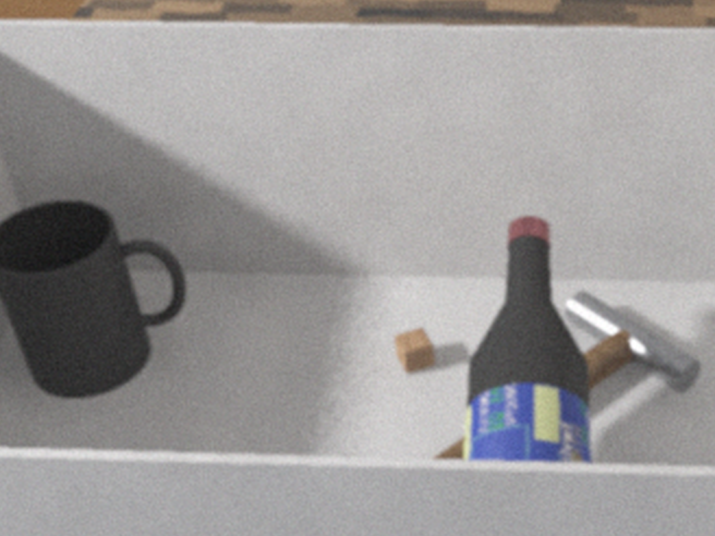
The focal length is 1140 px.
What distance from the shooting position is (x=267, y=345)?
0.87 meters

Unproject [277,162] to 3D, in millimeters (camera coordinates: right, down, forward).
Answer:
(-58, -78, 871)

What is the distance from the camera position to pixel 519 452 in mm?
630

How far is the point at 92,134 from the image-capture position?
882mm

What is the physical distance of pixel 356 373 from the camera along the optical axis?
0.84 m

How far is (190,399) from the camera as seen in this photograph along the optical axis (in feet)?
2.74

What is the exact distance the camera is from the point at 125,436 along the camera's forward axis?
0.81 m

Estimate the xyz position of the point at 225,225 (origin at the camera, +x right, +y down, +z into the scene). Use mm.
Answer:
(-101, -32, 917)

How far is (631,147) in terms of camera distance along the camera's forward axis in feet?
2.67

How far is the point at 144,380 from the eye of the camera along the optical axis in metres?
0.86

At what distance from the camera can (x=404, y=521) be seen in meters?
0.49
